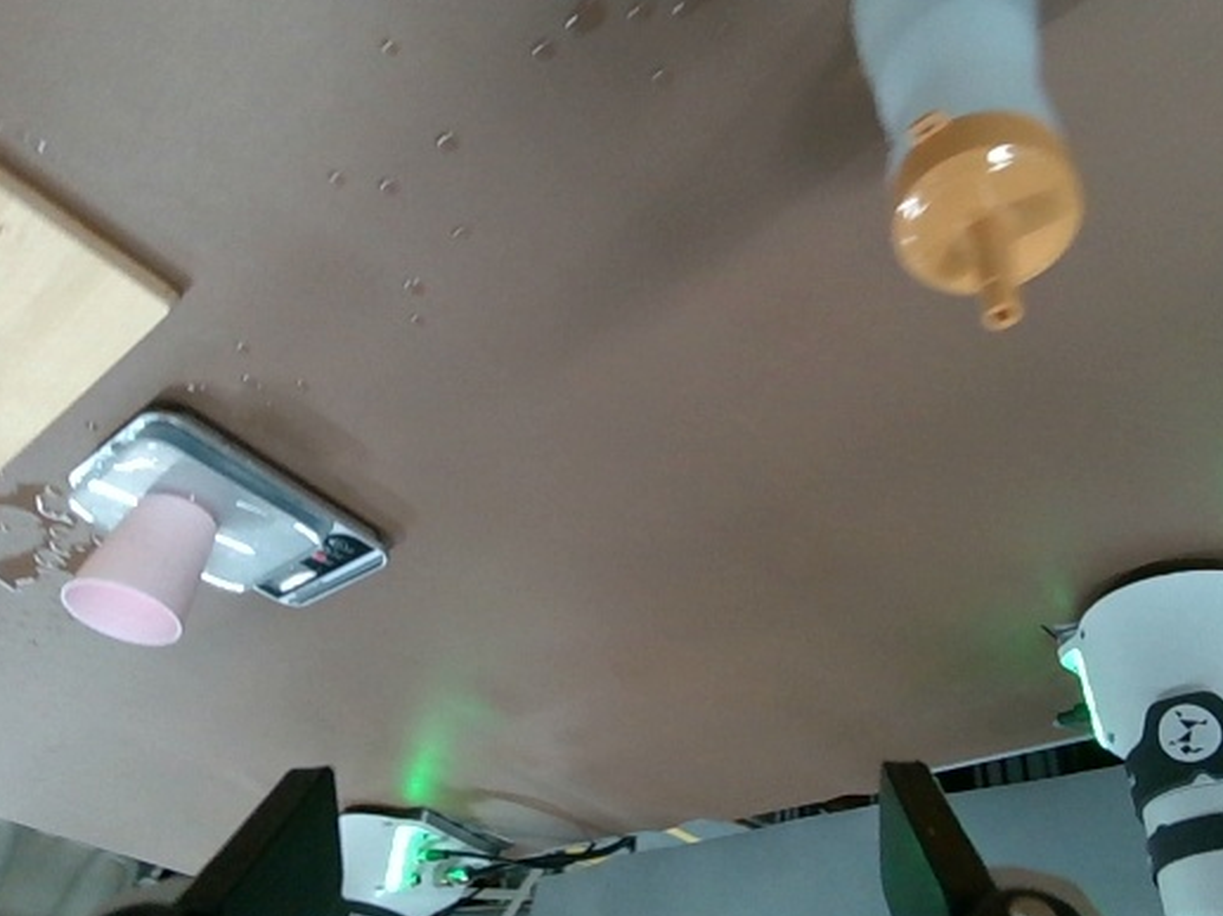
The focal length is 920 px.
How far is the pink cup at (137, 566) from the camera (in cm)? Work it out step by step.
Actual size ≈ 9.8 cm
Opposite edges: (113, 635), (164, 494)
Size in pixels = √((164 − 113)² + (635 − 494)²) = 150 px
Depth = focal length × actual size ÷ size in pixels = 920 × 9.8 ÷ 150 = 60.1 cm
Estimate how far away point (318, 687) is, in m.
0.955
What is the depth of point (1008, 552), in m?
0.654
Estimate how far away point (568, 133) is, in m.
0.439
